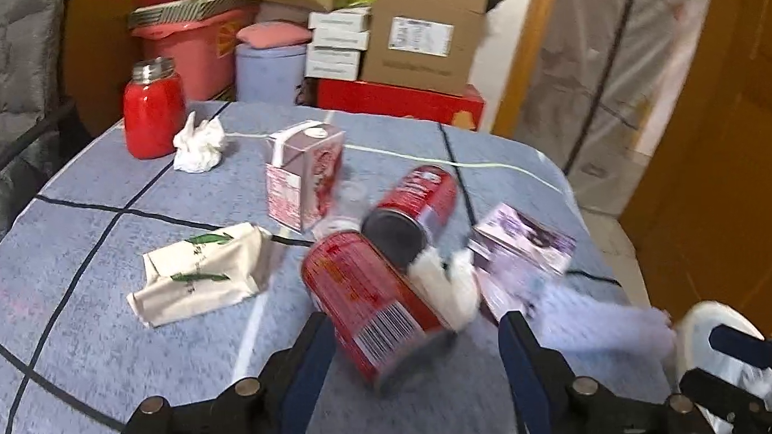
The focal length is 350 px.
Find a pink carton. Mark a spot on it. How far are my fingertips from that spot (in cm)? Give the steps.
Where the fingertips would meet: pixel (418, 317), depth ≈ 13.1 cm
Pink carton: pixel (304, 177), depth ≈ 22.8 cm
Ahead = object depth - fingertip depth = 22.8 - 13.1 = 9.7 cm
Right of the fingertips ≈ -7.8 cm
Down from the fingertips ≈ -6.9 cm
Distance = sqrt(ahead^2 + right^2 + down^2) = sqrt(9.7^2 + (-7.8)^2 + (-6.9)^2) = 14.2 cm
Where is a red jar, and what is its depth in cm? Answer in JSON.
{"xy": [150, 106], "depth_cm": 26.9}
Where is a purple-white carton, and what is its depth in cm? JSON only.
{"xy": [520, 248], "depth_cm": 23.7}
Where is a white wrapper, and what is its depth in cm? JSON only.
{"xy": [204, 270], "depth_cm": 16.0}
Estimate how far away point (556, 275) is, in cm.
22.2
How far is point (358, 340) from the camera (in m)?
0.156
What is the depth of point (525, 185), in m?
0.385
